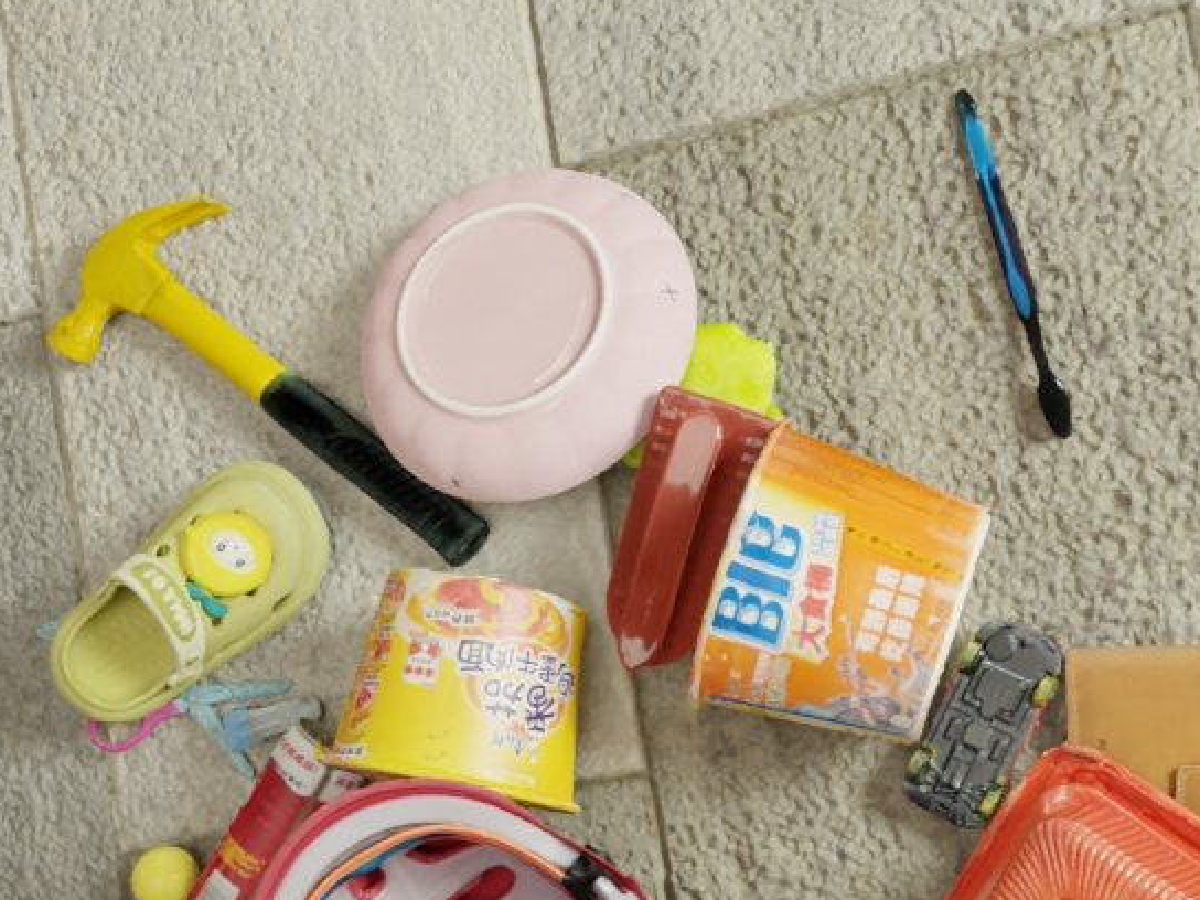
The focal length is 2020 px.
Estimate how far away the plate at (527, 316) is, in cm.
107.7
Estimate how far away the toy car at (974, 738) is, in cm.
101.6
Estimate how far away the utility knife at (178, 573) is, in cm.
118.3
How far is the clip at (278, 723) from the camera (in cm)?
116.3
